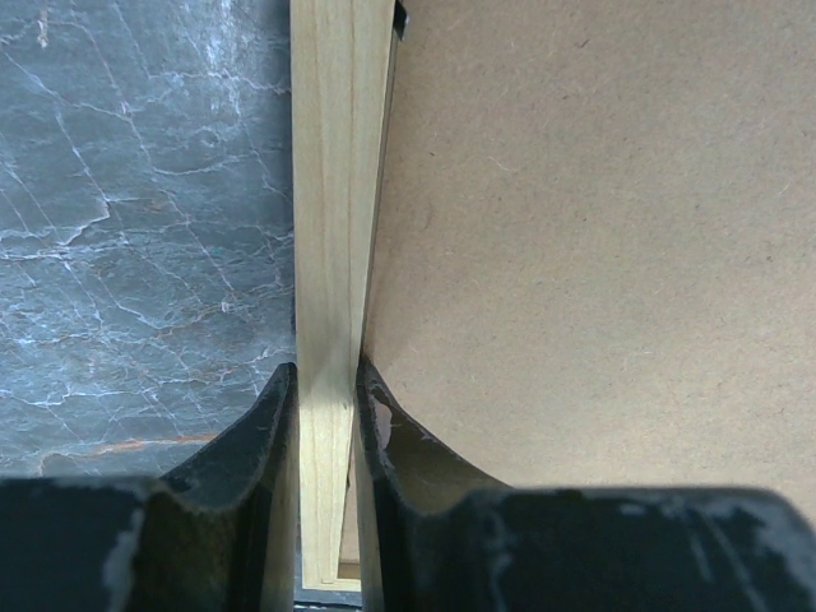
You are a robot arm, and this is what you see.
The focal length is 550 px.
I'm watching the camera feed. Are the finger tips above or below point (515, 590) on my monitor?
In the image, the finger tips are above point (515, 590).
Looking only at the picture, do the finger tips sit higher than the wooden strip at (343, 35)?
No.
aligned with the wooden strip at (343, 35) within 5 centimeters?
no
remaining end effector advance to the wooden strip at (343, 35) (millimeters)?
5 millimeters ahead.
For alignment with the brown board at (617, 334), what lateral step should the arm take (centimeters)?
That's 7.1 centimeters to the right.
